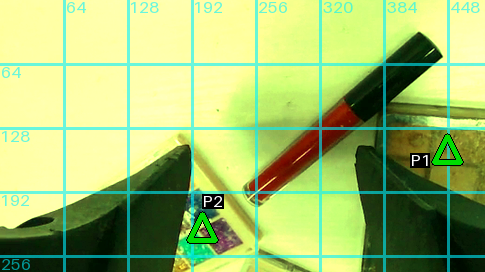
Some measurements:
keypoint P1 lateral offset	2.8 inches right
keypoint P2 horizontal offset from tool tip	1.4 inches left
